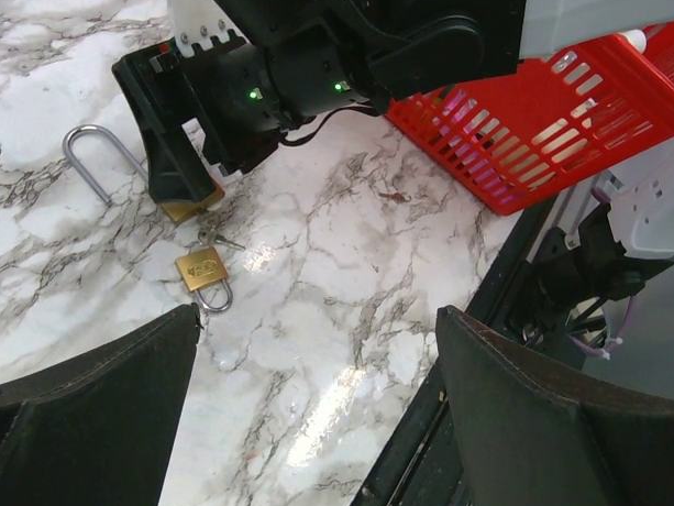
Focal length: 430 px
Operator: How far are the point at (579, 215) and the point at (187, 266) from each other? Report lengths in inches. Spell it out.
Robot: twenty-three inches
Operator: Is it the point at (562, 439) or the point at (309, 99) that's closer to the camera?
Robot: the point at (562, 439)
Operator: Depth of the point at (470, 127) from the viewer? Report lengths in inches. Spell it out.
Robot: twenty inches
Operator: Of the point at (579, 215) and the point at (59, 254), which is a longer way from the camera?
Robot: the point at (579, 215)
